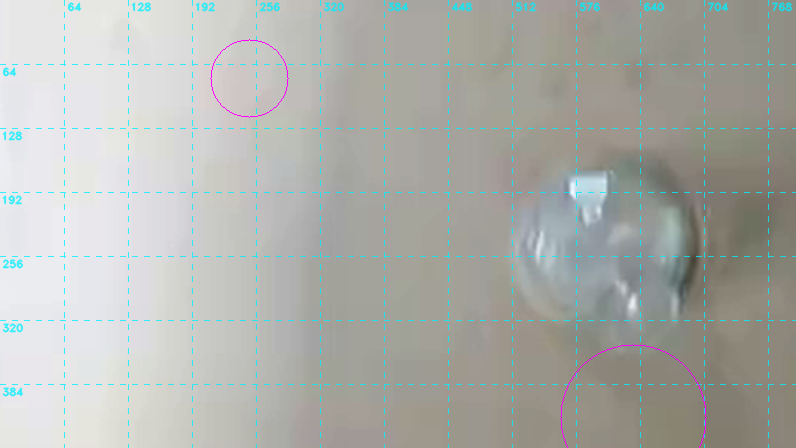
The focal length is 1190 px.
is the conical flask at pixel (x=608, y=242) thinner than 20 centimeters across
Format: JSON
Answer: {"result": true}
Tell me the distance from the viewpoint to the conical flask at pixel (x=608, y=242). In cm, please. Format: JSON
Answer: {"result_cm": 60.4}
